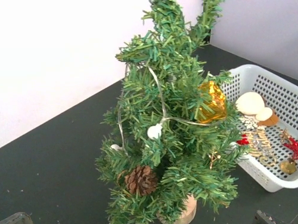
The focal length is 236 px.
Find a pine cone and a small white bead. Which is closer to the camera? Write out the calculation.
Pine cone: pixel (140, 179), depth ≈ 30.6 cm
Small white bead: pixel (154, 130), depth ≈ 25.6 cm
Compare the depths: 25.6 < 30.6
Closer: small white bead
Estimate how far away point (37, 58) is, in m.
0.659
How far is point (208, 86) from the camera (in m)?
0.248
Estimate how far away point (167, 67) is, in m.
0.232
